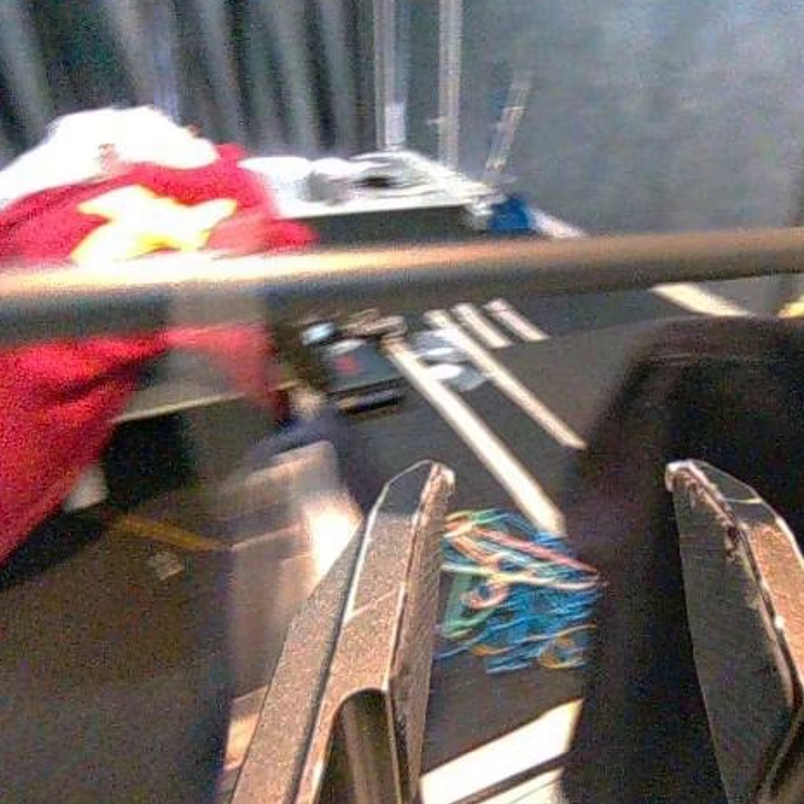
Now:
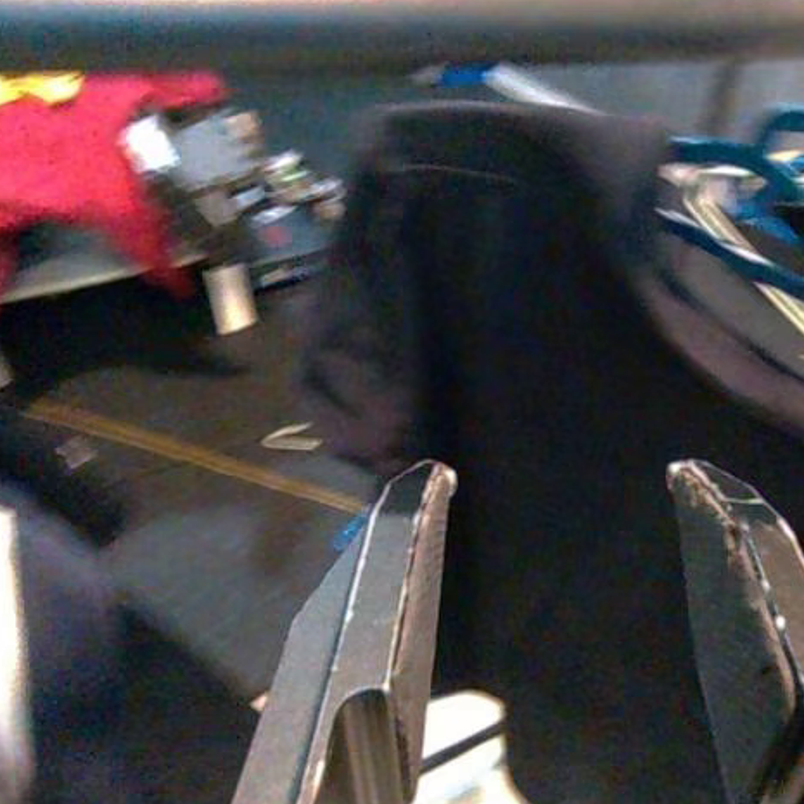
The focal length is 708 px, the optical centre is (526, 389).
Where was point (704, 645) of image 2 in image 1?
on the gripper
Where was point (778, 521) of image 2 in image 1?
on the gripper
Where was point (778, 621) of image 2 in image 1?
on the gripper
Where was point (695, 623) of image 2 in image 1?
on the gripper
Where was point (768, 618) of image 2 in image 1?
on the gripper
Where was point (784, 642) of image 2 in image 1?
on the gripper
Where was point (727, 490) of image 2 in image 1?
on the gripper
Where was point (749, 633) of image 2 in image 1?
on the gripper
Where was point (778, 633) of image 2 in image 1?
on the gripper
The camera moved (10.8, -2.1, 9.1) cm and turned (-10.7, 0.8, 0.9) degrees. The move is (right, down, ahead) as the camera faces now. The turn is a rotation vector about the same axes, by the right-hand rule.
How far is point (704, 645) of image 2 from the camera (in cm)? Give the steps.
Match in image 1: it moves with the camera, so can't triangulate
Depth by eye ≈ 9.5 cm
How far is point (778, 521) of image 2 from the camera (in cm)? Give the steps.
Match in image 1: it moves with the camera, so can't triangulate
Depth by eye ≈ 8.9 cm
